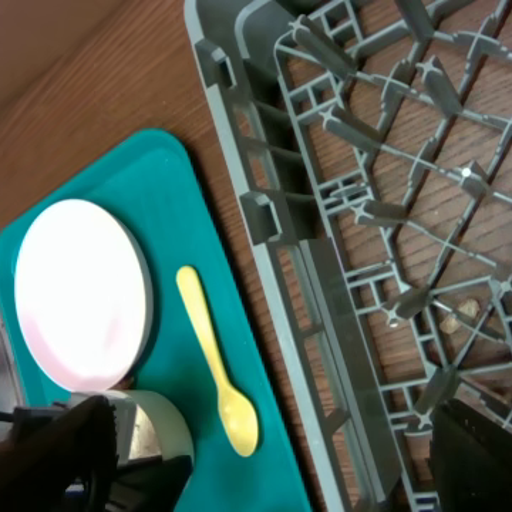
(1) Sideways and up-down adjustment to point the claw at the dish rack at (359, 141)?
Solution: 5.1 cm right / 1.8 cm up
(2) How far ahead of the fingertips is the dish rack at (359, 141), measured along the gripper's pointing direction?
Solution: 20.7 cm
